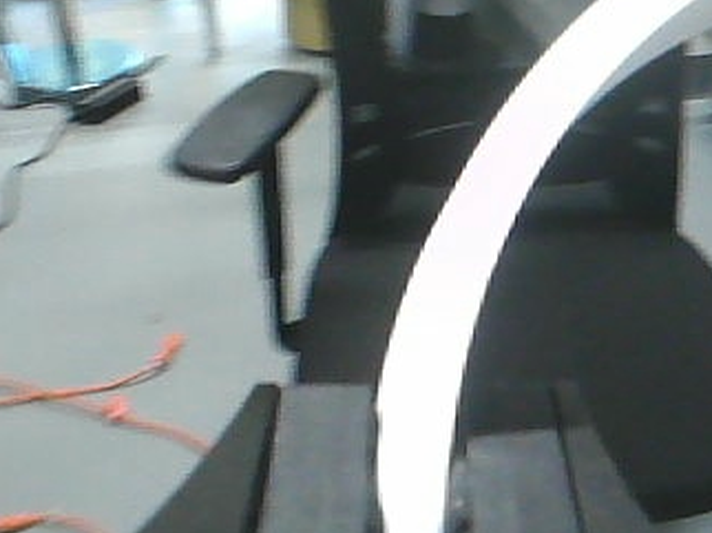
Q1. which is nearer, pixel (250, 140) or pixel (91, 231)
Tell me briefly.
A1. Measured from the camera, the closer of pixel (250, 140) and pixel (91, 231) is pixel (250, 140).

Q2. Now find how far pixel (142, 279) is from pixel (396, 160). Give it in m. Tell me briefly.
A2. Going straight from pixel (396, 160) to pixel (142, 279) covers 0.89 m.

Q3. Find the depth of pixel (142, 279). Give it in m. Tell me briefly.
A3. From the lens, pixel (142, 279) is about 2.08 m away.

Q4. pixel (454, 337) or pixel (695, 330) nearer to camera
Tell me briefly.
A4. In the depth comparison of pixel (454, 337) and pixel (695, 330), the closer one is pixel (454, 337).

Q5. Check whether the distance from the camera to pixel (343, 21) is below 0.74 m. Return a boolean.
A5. false

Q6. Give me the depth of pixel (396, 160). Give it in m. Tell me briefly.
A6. In camera coordinates, pixel (396, 160) has a depth of 1.33 m.

